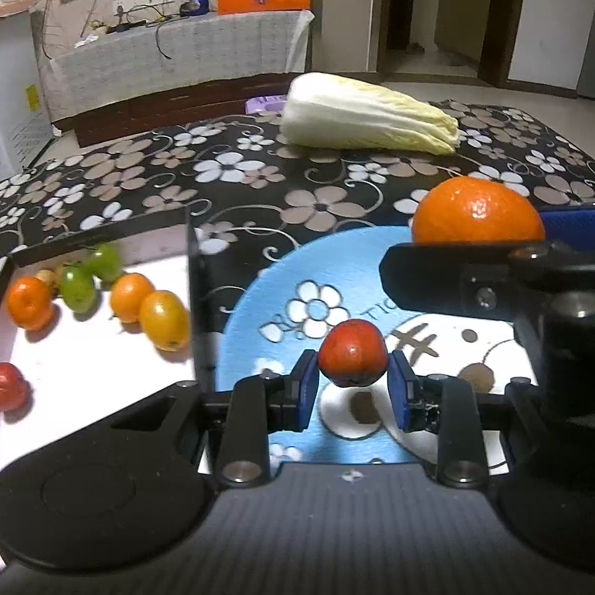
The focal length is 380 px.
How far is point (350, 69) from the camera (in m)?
1.964
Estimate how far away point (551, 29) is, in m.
2.039
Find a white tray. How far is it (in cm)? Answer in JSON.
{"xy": [97, 359], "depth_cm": 20.0}
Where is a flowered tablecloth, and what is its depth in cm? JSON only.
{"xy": [255, 178], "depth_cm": 36.4}
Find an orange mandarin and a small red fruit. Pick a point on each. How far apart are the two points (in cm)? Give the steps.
Orange mandarin: at (478, 213), depth ≈ 9.3 cm
Small red fruit: at (353, 359), depth ≈ 14.3 cm
Offset across the image ≈ 5.9 cm
Depth offset = 14.3 − 9.3 = 5.0 cm
Straight-line distance = √(offset across the image² + depth offset²) = √(5.9² + 5.0²) = 7.7 cm
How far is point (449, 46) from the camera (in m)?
2.849
